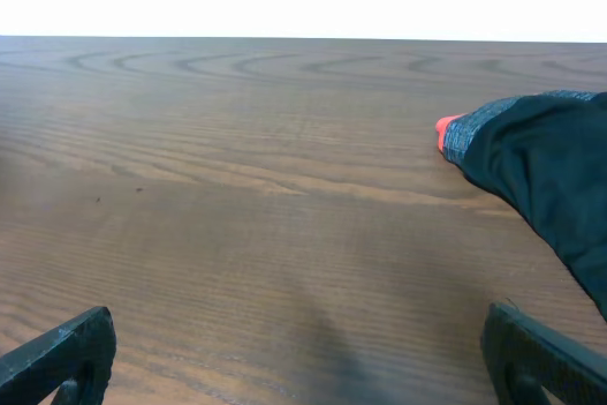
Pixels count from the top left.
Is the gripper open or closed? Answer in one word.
Open
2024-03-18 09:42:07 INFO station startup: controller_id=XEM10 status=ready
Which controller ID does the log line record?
XEM10
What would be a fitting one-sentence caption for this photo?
A dark cloth item with a bit of red at its tip lies on a brown wooden surface in front of a robot gripper.
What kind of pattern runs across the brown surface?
Wood grain
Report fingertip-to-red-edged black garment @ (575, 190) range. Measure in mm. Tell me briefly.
Around 270 mm to the red-edged black garment @ (575, 190).
